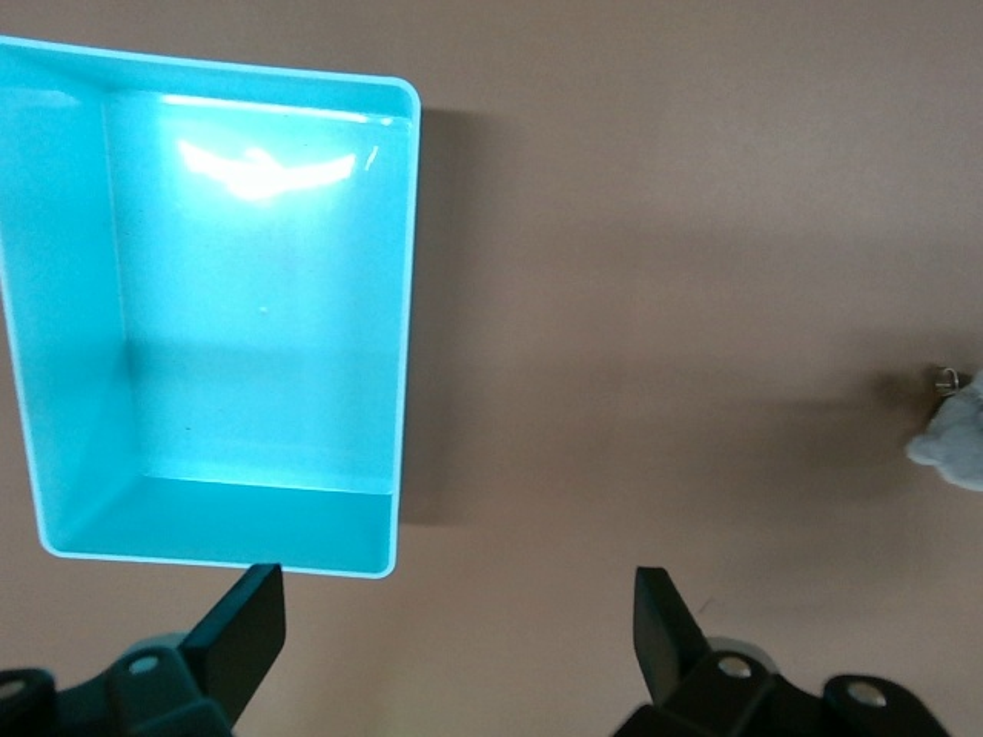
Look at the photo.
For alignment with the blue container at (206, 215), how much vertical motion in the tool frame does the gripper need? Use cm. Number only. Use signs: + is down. -15.5
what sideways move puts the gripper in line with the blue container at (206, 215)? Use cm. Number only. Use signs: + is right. -20.3
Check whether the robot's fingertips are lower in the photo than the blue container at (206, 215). yes
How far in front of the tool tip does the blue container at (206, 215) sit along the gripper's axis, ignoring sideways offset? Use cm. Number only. 28.4
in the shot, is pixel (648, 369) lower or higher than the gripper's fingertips higher
